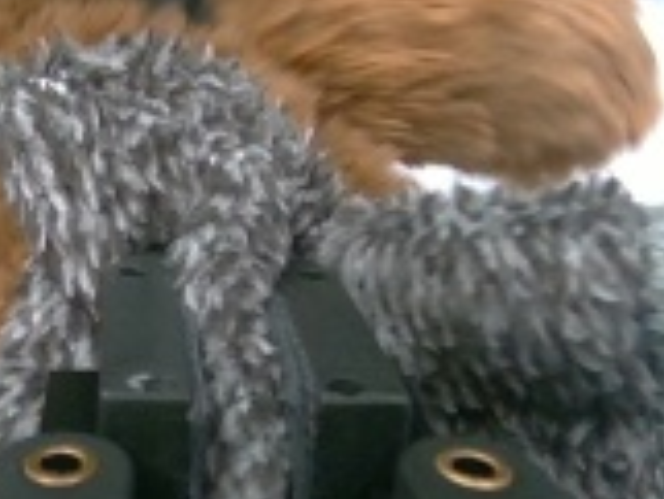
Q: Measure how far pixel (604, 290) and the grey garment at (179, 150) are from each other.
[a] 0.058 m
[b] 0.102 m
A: [a] 0.058 m
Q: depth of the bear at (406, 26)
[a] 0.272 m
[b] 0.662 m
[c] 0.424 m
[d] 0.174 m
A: [d] 0.174 m
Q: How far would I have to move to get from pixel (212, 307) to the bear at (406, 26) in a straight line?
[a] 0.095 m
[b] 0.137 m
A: [a] 0.095 m
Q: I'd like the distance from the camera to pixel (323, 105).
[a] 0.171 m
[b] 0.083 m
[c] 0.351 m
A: [a] 0.171 m
